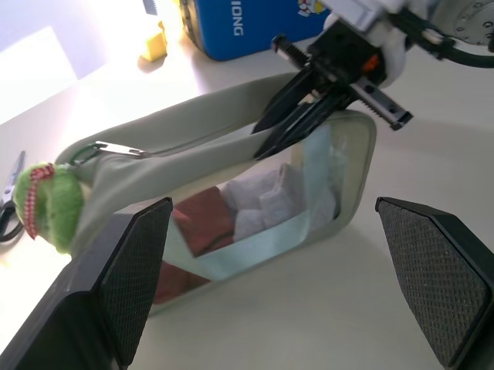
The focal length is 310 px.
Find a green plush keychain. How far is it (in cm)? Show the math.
Location: (49, 205)
Opposite edges: (38, 234), (57, 165)
Size in the image = √((57 − 38)² + (234 − 165)²) = 72 px
True size ≈ 5.0 cm
Distance from the camera = focal length × true size ÷ size in the image = 310 × 5.0 ÷ 72 = 21.5 cm
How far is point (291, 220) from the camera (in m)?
0.262
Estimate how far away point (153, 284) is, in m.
0.080
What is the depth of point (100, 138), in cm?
20.7
